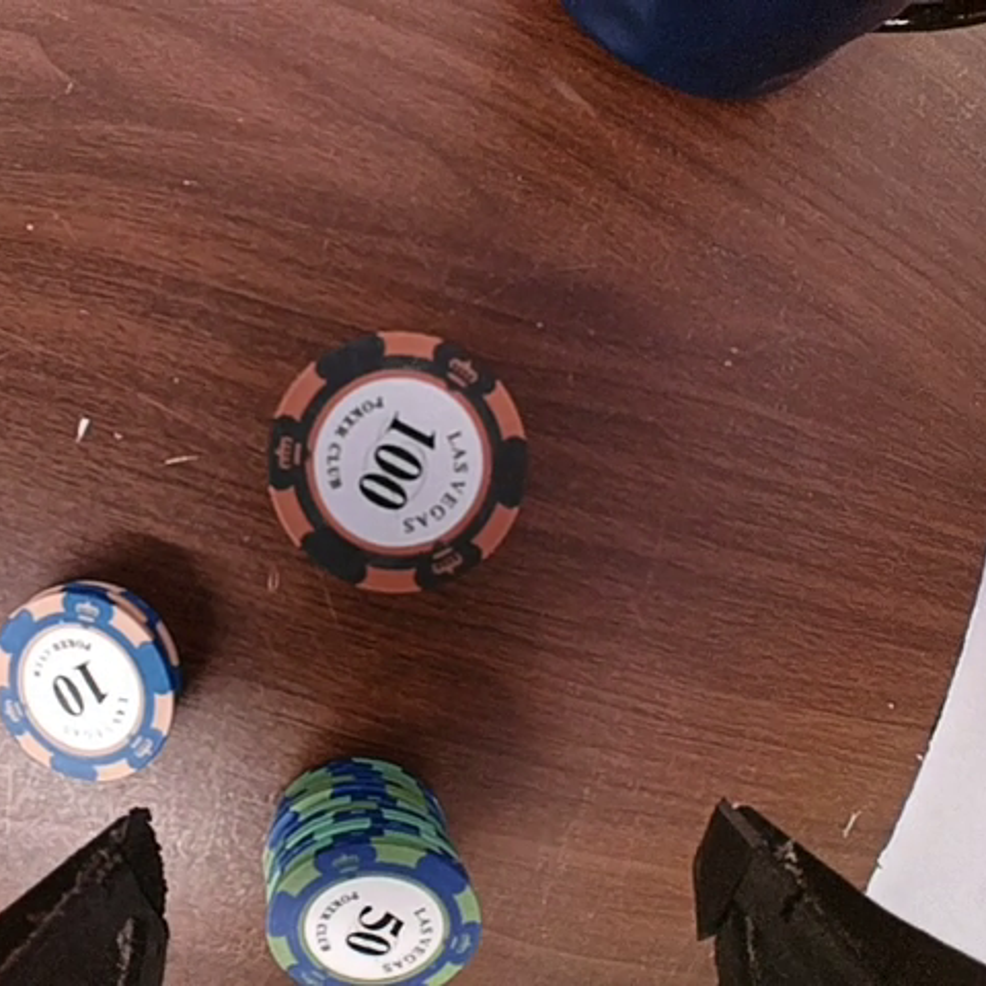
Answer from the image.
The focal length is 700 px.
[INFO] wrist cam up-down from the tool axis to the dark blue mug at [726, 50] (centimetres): up by 12.6
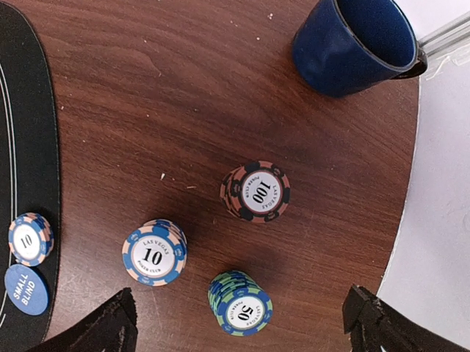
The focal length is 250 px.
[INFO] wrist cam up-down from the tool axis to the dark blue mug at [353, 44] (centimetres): up by 11.1
